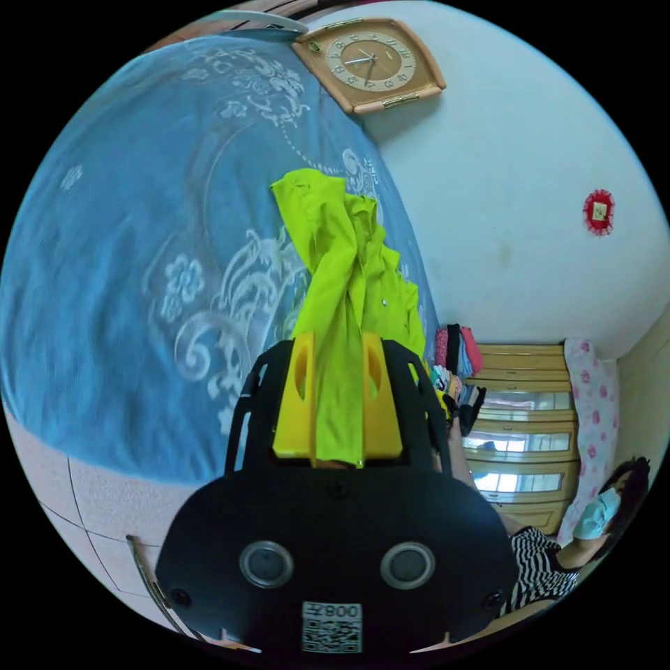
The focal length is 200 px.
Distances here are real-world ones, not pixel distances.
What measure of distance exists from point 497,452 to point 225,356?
2060 mm

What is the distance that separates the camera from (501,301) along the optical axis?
3.552 feet

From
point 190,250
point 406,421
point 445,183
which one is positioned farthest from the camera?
point 445,183

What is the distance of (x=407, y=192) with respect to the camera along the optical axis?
27.25 inches

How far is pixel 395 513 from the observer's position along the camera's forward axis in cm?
4.0

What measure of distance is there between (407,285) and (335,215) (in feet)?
1.757

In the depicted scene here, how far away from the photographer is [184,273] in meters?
0.142

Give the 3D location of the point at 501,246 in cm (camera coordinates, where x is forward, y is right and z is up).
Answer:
(73.6, 86.6, 49.8)

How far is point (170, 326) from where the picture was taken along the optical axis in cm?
13.4

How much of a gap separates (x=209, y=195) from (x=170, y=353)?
167 mm

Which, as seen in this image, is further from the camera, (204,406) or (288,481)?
(204,406)

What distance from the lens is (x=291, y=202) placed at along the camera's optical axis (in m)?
0.228

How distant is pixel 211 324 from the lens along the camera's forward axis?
0.553ft

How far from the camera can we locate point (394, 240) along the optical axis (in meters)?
0.627

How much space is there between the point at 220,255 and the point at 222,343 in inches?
3.60

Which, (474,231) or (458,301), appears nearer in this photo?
(474,231)

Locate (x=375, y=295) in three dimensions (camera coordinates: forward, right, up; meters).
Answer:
(0.480, 0.099, 0.114)

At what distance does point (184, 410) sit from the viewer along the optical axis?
14.3cm

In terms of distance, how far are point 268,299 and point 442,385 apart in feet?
3.186

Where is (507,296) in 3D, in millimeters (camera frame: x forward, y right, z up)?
(1027, 1177, 303)

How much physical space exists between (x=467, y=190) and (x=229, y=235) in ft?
3.101

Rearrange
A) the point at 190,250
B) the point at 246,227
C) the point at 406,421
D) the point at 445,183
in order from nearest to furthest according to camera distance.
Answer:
1. the point at 406,421
2. the point at 190,250
3. the point at 246,227
4. the point at 445,183

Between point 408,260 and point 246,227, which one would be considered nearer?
point 246,227
